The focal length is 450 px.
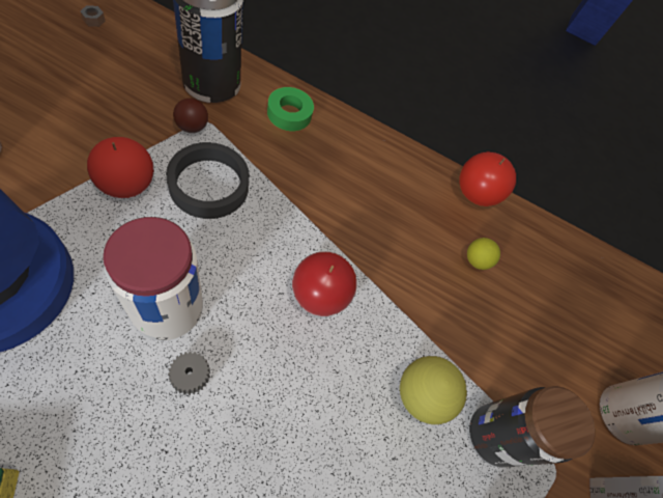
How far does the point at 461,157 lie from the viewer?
1.87 m

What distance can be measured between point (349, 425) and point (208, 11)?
46.8cm

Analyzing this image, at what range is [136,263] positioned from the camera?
0.36 metres

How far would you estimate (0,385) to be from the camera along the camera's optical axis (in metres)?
0.41

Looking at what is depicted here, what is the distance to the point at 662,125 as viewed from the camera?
224.6 centimetres

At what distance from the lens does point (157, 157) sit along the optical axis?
0.56 metres

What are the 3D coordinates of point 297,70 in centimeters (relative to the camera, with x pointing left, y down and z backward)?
(14.3, -75.8, -192.1)

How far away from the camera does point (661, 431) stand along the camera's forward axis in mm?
452

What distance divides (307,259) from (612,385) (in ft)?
1.27

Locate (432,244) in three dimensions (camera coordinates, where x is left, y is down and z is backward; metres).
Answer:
(-0.130, -0.006, -0.583)

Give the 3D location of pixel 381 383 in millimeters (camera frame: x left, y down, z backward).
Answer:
(-54, 144, -485)

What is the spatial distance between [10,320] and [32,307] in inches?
0.76

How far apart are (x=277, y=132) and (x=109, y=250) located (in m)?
0.32

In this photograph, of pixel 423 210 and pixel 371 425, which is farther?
pixel 423 210

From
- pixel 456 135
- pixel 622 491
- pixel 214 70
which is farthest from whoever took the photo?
pixel 456 135

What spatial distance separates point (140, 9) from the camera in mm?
675

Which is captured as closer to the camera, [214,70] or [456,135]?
[214,70]

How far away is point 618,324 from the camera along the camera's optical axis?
22.92 inches

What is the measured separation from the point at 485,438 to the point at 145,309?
0.34m

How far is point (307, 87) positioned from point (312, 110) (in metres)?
0.07

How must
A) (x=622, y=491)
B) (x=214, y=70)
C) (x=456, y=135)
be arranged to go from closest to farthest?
(x=622, y=491), (x=214, y=70), (x=456, y=135)

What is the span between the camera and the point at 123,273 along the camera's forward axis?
35.0 centimetres
